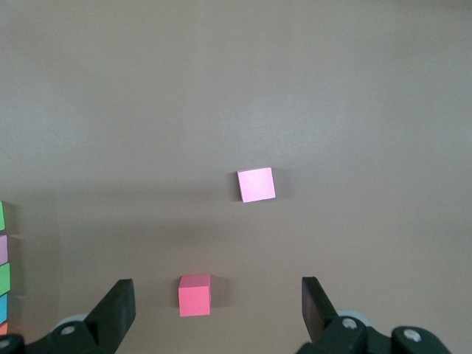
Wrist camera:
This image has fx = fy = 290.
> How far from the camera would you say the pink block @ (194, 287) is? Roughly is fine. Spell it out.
Fifty-six centimetres
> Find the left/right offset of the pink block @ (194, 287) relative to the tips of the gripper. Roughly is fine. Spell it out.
Left by seven centimetres
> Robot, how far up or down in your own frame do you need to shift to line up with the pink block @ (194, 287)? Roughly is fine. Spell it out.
Down by twenty centimetres
